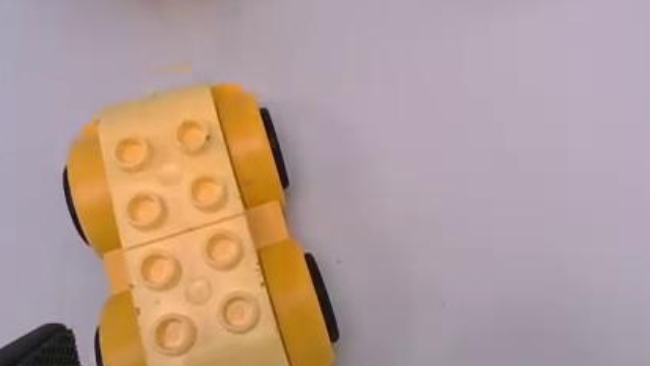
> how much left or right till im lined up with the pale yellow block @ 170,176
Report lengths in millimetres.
left 53
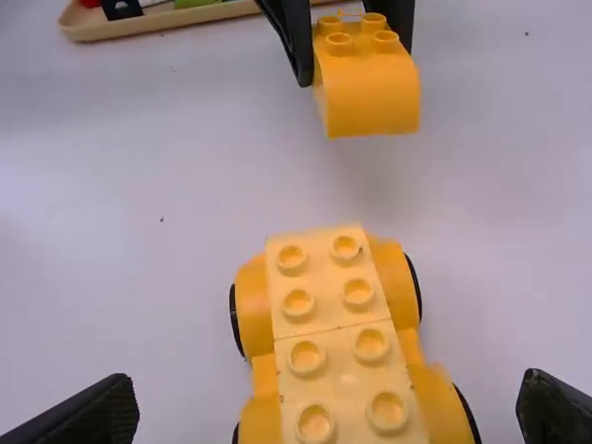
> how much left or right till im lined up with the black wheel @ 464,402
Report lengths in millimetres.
right 36
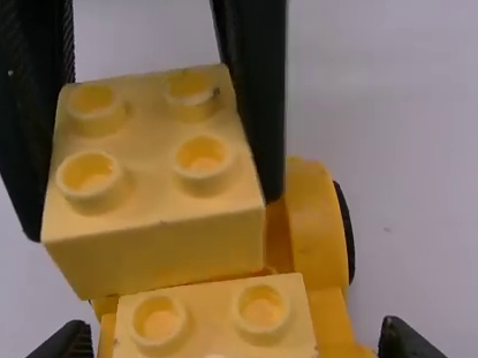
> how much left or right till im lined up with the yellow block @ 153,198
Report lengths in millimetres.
left 12
